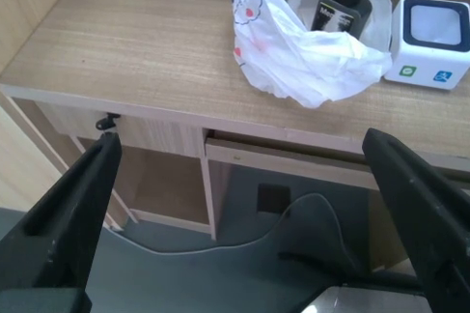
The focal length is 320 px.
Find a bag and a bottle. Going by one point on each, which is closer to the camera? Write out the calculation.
Bag: at (315, 67), depth ≈ 33.9 cm
Bottle: at (343, 9), depth ≈ 40.0 cm
Compare the depths: 33.9 < 40.0
Answer: bag
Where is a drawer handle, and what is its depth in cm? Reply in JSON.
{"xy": [105, 124], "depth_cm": 49.4}
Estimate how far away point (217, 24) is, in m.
0.539
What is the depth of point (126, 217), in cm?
108.9
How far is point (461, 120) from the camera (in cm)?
42.7
